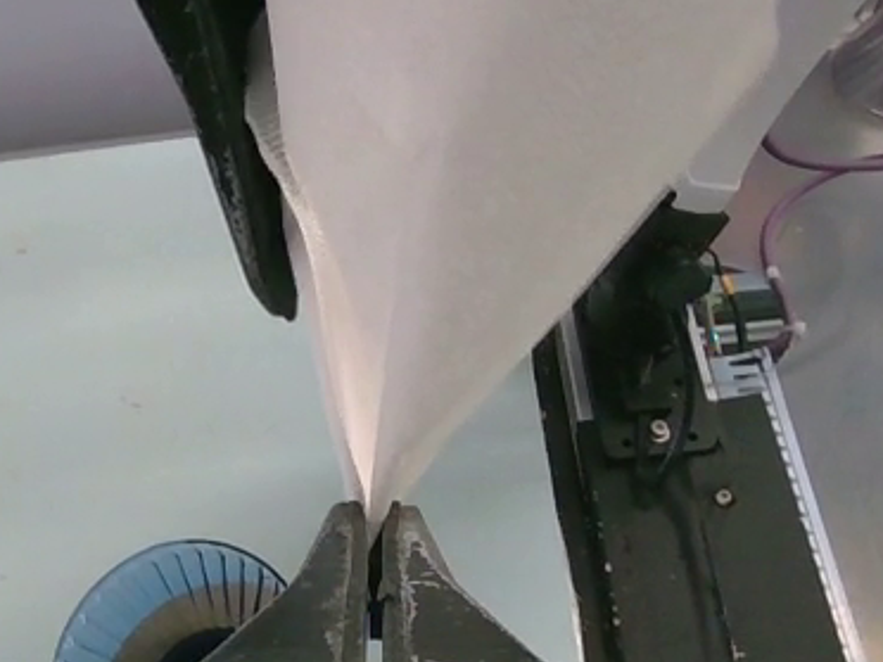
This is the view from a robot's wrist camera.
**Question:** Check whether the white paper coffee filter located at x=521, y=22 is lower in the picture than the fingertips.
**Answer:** No.

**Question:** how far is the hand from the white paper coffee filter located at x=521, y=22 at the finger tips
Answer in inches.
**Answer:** Approx. 3.1 in.

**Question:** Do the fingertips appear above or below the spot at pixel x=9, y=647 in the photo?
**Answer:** Above.

